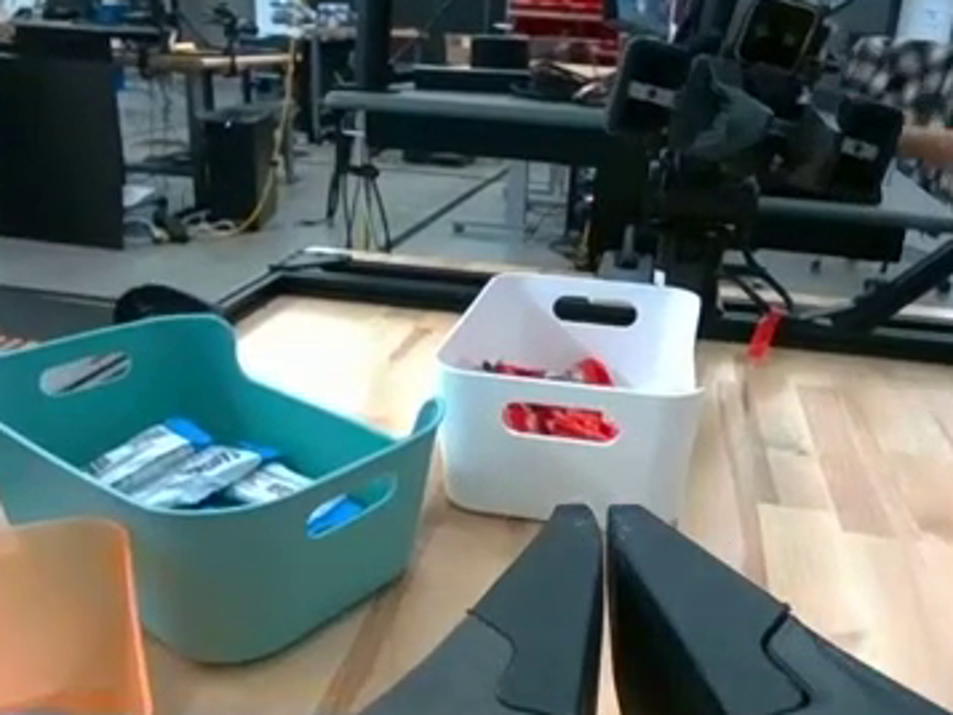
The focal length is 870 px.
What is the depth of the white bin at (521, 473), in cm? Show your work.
True size ≈ 12.3 cm
Edge pixels: (444, 397), (700, 397)
Apparent size = 700 - 444 = 256 px
Depth = focal length * true size / apparent size = 870 * 12.3 / 256 = 41.8 cm
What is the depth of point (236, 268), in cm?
385.5
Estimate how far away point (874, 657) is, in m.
0.364
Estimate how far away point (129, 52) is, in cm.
396.0
